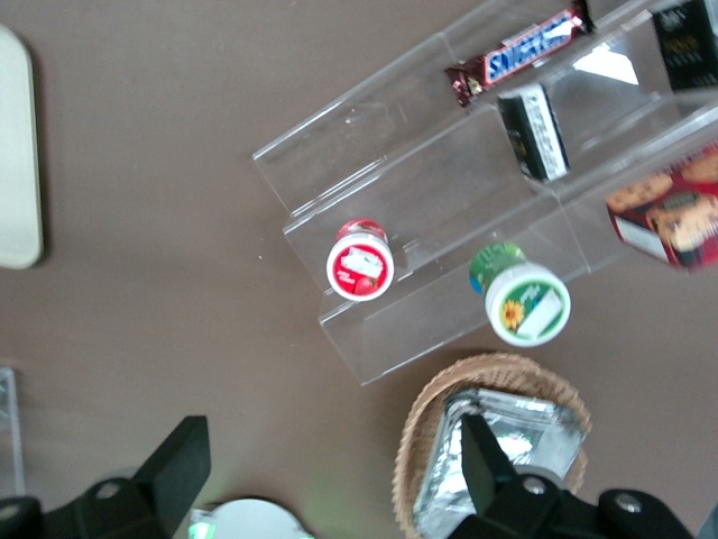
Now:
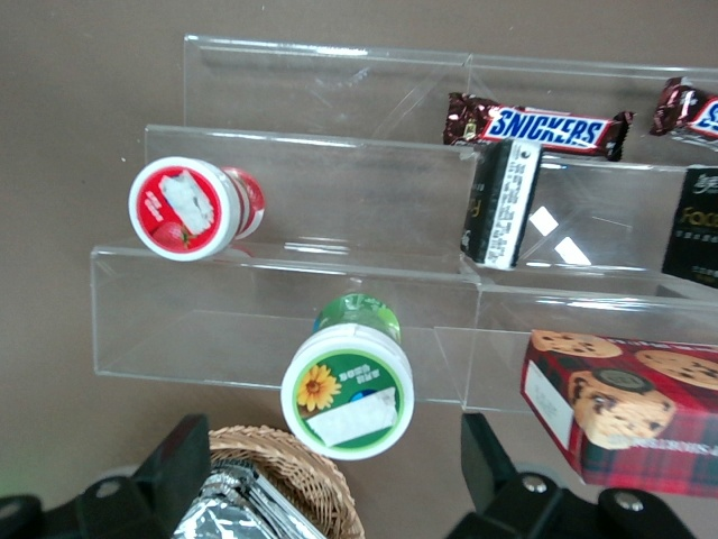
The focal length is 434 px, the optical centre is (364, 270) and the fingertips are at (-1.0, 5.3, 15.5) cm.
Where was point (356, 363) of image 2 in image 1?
[524, 289]
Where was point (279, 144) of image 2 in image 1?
[368, 187]
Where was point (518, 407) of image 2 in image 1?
[623, 249]
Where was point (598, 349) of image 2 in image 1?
[656, 188]
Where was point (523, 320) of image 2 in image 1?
[595, 194]
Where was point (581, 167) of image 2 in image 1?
[573, 63]
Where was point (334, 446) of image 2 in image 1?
[538, 337]
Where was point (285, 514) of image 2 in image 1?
[511, 404]
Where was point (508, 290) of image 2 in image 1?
[575, 185]
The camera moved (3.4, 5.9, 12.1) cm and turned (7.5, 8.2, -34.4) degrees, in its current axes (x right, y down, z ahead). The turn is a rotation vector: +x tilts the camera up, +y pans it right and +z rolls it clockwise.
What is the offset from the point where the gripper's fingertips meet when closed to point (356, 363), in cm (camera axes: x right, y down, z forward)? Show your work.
Same point in image 1: (524, 289)
Lens distortion: small
Without the rotation = (524, 289) rotated by (-7.5, -8.2, 34.4) degrees = (409, 410)
Parallax in x = 409 − 356 = 53 px
Pixels from centre = 409 − 364 = 45 px
Depth = (focal length × move right − pixels from centre × move ahead) / parallax = (434 × 3.4 − 45 × 12.1) / 53 = (1475.6 − 544.5) / 53 = 931.1 / 53 = 17.6 cm
Right of the camera = (x − centre x) × depth / focal length = (356 − 364) × 17.6 / 434 = -0.3 cm
Down from the camera = (y − centre y) × depth / focal length = (363 − 270) × 17.6 / 434 = 3.8 cm
Offset = (right, down, depth) − fingertips = (-0.3, 3.8, 17.6) − (-1.0, 5.3, 15.5) = (0.7, -1.5, 2.1) cm
Between the fingers? no
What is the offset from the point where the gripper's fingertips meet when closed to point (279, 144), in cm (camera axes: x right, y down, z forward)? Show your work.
Same point in image 1: (368, 187)
Lens distortion: small
Without the rotation = (368, 187) rotated by (-7.5, -8.2, 34.4) degrees = (339, 240)
Parallax in y = 240 − 144 = 96 px
Pixels from centre = 240 − 270 = -30 px
Depth = (focal length × move down − pixels from centre × move ahead) / parallax = (434 × 5.9 − (-30) × 12.1) / 96 = (2560.6 − (-363)) / 96 = 2923.6 / 96 = 30.5 cm
Right of the camera = (x − centre x) × depth / focal length = (279 − 364) × 30.5 / 434 = -6.0 cm
Down from the camera = (y − centre y) × depth / focal length = (144 − 270) × 30.5 / 434 = -8.9 cm
Offset = (right, down, depth) − fingertips = (-6.0, -8.9, 30.5) − (-1.0, 5.3, 15.5) = (-5.0, -14.2, 15.0) cm
Between the fingers? no
